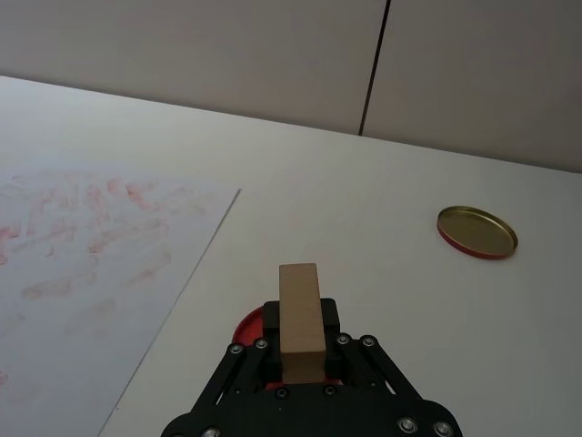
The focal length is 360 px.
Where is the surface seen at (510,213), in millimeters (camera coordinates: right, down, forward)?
(219, -5, 356)

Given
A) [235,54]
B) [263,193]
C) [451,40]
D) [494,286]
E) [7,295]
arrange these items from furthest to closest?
[235,54], [451,40], [263,193], [494,286], [7,295]

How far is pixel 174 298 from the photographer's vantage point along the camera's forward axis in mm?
235

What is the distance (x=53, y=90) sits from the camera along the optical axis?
1.564 ft

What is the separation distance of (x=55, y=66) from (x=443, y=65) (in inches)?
20.38

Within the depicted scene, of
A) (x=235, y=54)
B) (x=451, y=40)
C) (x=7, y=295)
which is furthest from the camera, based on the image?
(x=235, y=54)

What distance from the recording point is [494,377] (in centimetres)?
21.3

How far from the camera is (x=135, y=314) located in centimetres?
22.2

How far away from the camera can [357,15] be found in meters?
0.409

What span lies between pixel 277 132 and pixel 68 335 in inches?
12.30

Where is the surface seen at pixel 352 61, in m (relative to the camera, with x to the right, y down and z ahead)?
(0.073, -0.193, 0.437)

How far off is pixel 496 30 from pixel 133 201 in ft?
1.379

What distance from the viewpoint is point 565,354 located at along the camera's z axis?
23.2 cm

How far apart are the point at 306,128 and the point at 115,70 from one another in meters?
0.277

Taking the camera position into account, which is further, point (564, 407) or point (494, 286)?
point (494, 286)

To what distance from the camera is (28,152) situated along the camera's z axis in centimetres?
34.8

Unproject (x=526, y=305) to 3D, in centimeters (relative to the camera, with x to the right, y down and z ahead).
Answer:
(17.3, 6.5, 26.3)

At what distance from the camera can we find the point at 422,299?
0.843 ft

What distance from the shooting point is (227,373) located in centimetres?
12.9

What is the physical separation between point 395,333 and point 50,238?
256 mm

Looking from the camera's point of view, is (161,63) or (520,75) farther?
(161,63)

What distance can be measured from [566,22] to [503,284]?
0.306 metres

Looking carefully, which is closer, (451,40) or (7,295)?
(7,295)
